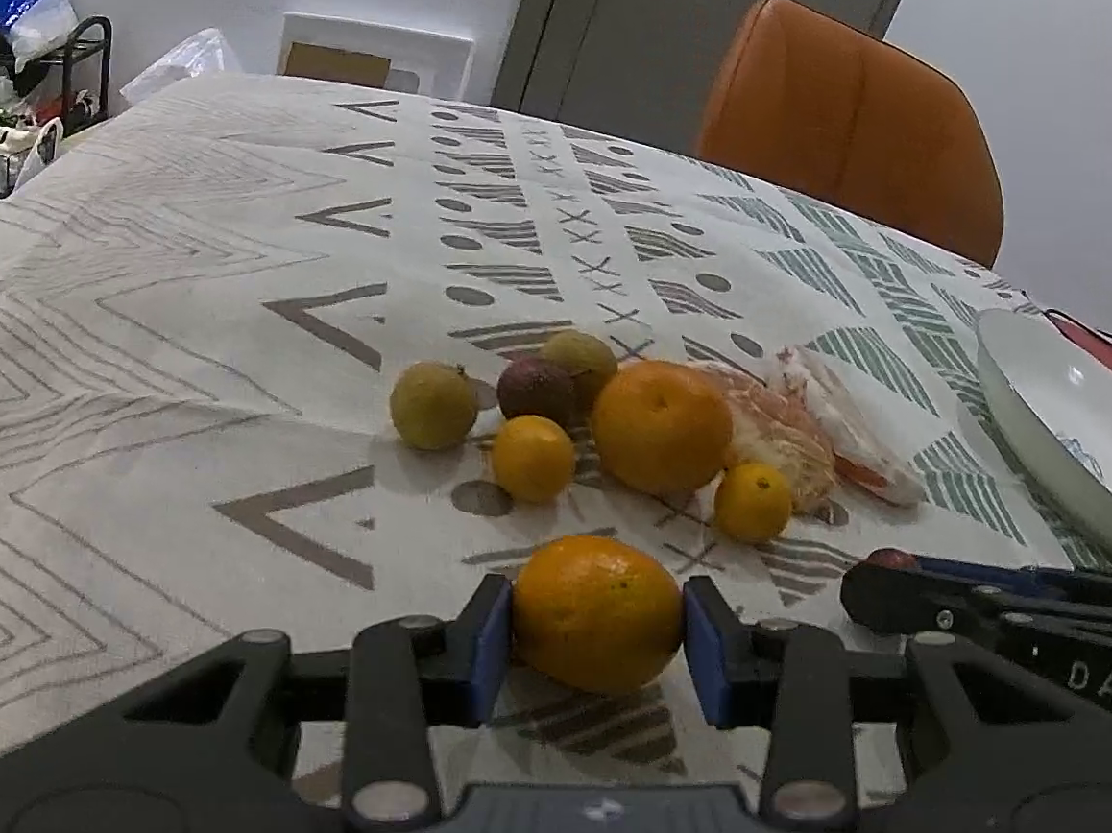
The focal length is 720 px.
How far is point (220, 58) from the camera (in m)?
1.24
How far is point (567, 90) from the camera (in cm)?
158.6
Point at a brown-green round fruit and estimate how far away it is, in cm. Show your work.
Location: (435, 408)
Edge pixels: (389, 406), (478, 406)
Size in the image = 478 - 389 = 89 px
Physical size ≈ 2.6 cm
Distance = focal length × physical size / size in the image = 720 × 2.6 / 89 = 21.0 cm
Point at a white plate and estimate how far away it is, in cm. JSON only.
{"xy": [1080, 429], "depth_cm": 38.3}
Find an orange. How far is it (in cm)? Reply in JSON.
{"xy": [595, 606], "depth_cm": 13.5}
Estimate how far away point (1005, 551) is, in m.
0.26
